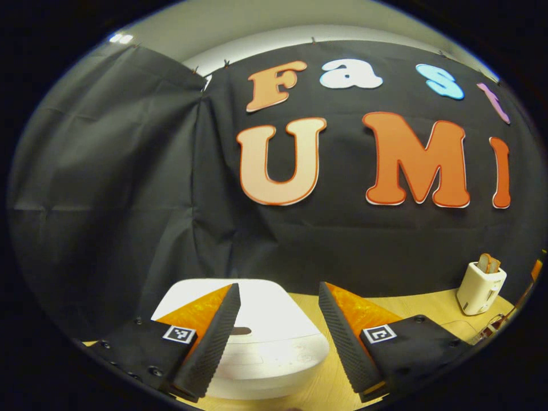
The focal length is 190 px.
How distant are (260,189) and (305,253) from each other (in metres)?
0.18

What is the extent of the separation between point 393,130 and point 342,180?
15.8cm

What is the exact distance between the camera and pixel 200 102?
21.37 inches

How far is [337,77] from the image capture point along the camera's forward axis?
312mm

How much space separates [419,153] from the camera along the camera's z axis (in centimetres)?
24.9

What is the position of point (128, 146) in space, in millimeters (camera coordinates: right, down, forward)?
(-437, -201, 391)

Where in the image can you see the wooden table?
(415, 305)

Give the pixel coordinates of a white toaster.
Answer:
(479, 287)

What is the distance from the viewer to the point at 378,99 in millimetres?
279

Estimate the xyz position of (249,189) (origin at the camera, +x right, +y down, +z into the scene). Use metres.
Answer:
(-0.054, -0.041, 0.402)

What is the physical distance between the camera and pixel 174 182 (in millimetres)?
499

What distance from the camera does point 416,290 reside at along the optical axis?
276 millimetres

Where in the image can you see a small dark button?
[241,330]

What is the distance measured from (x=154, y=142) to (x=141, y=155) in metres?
0.07

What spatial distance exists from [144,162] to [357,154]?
0.57m

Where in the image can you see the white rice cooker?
[261, 342]

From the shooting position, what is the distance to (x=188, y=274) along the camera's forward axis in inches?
18.50

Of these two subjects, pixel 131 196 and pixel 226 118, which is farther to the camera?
pixel 226 118

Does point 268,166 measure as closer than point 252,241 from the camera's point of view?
Yes

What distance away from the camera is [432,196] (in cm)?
24.8
